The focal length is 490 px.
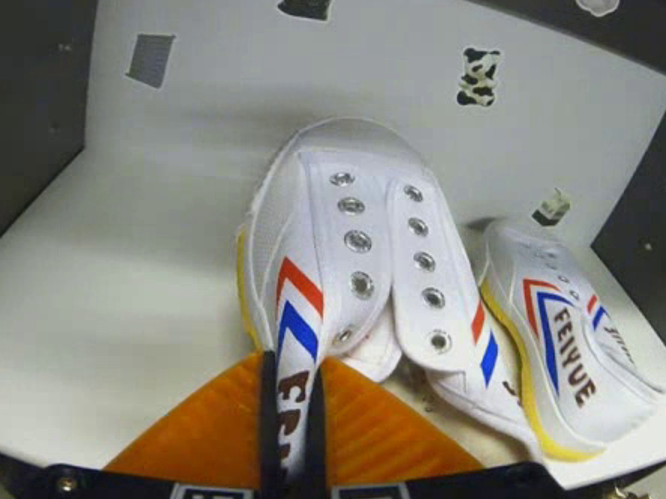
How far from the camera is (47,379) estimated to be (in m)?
0.16

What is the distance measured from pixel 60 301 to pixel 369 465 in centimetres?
17.1

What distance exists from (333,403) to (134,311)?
12.6 cm

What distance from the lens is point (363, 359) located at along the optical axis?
0.497ft

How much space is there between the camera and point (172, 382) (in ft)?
0.59

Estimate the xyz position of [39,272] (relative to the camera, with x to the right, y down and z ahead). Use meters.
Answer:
(-0.144, 0.021, 0.209)

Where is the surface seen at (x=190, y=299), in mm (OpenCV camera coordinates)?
(-67, 29, 223)

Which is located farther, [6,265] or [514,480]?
[6,265]

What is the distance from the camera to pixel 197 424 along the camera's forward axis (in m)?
0.10

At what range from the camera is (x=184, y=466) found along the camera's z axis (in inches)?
3.39

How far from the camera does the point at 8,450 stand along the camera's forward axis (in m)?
0.14

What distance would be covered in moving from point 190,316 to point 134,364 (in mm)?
40

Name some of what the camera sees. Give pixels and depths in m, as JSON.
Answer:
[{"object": "white shelf", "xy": [78, 305], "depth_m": 0.199}]

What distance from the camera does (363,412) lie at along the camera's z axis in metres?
0.11

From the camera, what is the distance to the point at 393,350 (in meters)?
0.16

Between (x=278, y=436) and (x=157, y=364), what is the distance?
103mm
